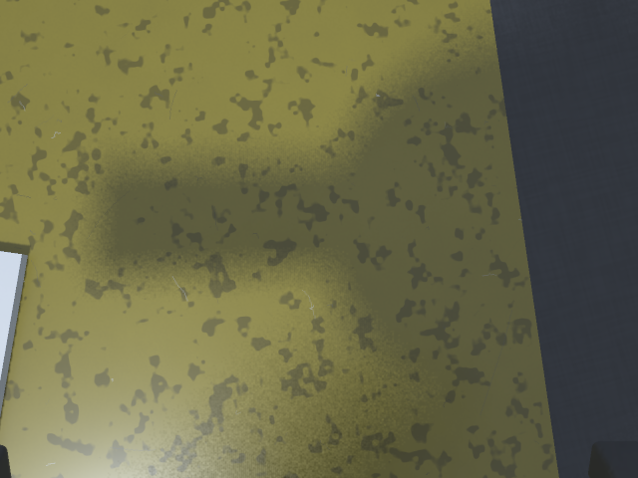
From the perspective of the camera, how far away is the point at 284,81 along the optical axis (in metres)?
0.254

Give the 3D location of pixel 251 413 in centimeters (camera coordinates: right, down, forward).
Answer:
(-2.1, 5.4, 24.5)

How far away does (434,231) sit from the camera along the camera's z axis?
0.253 metres

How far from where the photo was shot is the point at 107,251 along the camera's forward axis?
246 millimetres

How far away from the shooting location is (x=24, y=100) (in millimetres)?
249

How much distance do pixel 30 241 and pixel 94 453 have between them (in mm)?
68

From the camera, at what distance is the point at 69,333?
0.244 meters

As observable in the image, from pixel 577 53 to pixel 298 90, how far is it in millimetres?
92

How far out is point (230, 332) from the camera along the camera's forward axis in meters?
0.247

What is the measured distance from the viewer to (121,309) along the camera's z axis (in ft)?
0.804

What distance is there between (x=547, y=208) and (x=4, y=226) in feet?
0.561

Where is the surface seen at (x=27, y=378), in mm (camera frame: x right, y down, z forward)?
(-89, 43, 242)

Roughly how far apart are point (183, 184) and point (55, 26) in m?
0.065

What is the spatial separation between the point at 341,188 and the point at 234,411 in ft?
0.253

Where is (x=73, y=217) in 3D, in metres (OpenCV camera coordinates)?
(-0.076, -0.007, 0.247)

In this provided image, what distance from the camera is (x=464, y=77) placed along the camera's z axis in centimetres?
25.8

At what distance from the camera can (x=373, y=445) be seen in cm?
24.6
